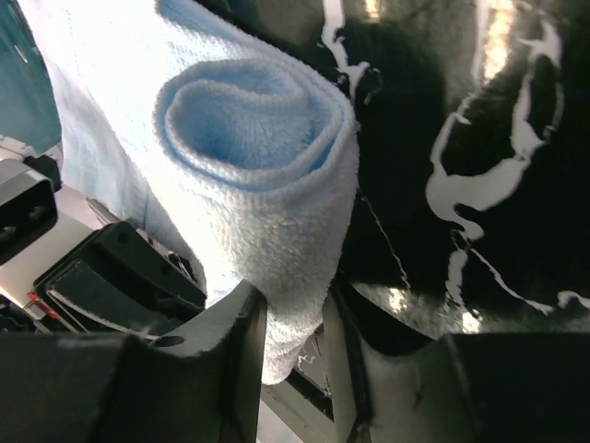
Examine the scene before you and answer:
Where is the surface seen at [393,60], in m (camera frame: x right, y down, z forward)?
(0.021, -0.037, 0.081)

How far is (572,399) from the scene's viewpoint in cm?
3.1

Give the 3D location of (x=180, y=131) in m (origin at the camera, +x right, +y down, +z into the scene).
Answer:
(-0.029, -0.023, 0.088)

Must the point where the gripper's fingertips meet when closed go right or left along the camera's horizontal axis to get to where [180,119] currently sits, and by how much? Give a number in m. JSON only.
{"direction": "left", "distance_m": 0.027}

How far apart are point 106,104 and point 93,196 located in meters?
0.11

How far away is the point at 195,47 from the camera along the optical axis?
103mm

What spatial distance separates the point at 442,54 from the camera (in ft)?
0.24

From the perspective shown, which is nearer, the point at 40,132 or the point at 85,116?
the point at 85,116

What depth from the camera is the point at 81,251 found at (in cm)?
20.0

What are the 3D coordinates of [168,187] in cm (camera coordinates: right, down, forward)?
(-3.6, -1.0, 9.9)

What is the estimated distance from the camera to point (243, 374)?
0.08 metres

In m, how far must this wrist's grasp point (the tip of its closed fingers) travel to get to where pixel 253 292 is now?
0.04

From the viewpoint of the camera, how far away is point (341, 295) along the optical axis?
10.5 cm

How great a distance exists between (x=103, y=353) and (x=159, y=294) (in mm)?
195

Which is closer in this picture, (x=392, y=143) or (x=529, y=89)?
(x=529, y=89)

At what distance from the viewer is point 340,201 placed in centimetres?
9.7

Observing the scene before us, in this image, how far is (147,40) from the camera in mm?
114

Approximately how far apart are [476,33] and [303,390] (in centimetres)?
28.0

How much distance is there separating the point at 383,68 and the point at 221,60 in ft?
0.13

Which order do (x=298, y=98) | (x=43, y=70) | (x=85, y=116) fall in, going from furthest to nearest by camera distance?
(x=43, y=70)
(x=85, y=116)
(x=298, y=98)

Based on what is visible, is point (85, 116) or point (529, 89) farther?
point (85, 116)

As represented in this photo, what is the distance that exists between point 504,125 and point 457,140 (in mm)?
10

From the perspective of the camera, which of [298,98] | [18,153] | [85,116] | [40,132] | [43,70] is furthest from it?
[40,132]

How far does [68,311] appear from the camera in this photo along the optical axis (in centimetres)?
19.0

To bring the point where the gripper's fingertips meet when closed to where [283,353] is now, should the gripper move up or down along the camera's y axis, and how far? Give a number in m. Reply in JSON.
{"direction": "down", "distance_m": 0.040}

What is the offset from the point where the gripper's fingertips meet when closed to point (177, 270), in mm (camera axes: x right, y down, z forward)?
(-74, 9, 77)

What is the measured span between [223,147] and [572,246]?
82 millimetres
